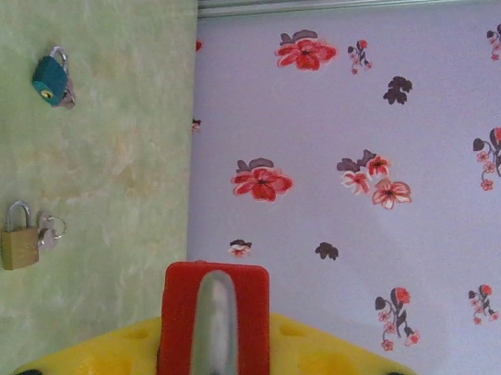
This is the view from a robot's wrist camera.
(1) After exchanging the positions of the brass padlock near <17, 242> and the red block near <184, 275>, would the camera see the red block near <184, 275> as the nearer of the two?
Solution: no
(2) The teal padlock near <51, 76> should sit in the middle of the final image. Trimming is not allowed, only adding canvas: which side, left or right?
Solution: left
(3) If the red block near <184, 275> were put where the teal padlock near <51, 76> is and the teal padlock near <51, 76> where the red block near <184, 275> is, would the teal padlock near <51, 76> be moving away from the camera?
Solution: no
(4) If you tore the picture into two strips with a vertical tear separating the red block near <184, 275> from the brass padlock near <17, 242>, which strip would the red block near <184, 275> be on, the left or right strip?
Solution: right
(5) If the arm must approach the red block near <184, 275> from the side without crossing over the teal padlock near <51, 76> in the image, should it come from the left or right?
Solution: right
(6) Viewing this photo on a small screen that starts at the top and scrolls down, which of the brass padlock near <17, 242> or the teal padlock near <51, 76> comes into view first?
Solution: the teal padlock
